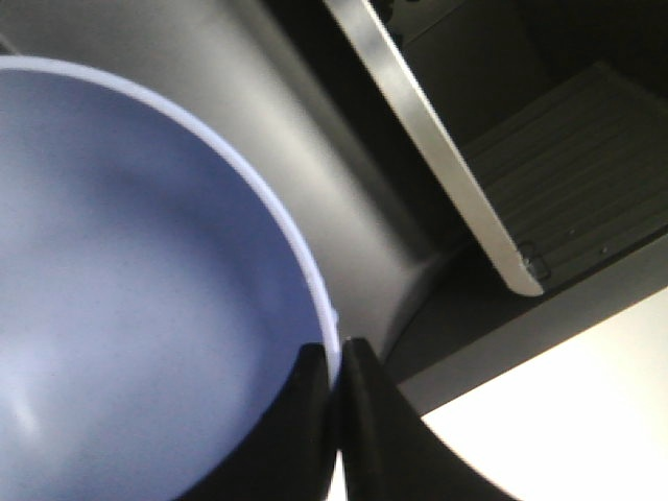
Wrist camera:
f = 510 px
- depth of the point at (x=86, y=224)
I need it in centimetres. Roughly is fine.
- 18cm or so.
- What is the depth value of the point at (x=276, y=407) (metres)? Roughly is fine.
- The depth is 0.08m.
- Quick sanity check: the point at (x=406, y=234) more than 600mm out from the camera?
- No.
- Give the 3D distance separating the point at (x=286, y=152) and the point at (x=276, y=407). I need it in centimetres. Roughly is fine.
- They're about 19cm apart.
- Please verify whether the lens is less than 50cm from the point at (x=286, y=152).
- Yes.
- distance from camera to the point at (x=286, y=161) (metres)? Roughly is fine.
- 0.26m or so.
